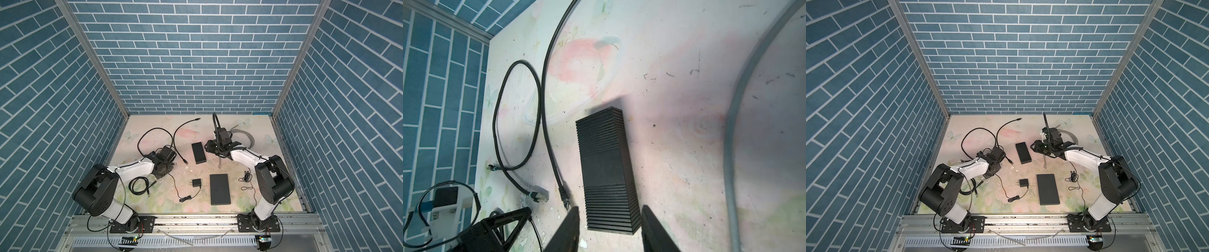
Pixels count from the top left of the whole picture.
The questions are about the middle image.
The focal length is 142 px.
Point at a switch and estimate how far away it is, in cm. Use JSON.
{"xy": [606, 166], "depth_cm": 17.7}
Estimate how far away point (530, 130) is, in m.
0.328
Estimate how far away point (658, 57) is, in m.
0.180
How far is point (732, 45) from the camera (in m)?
0.141
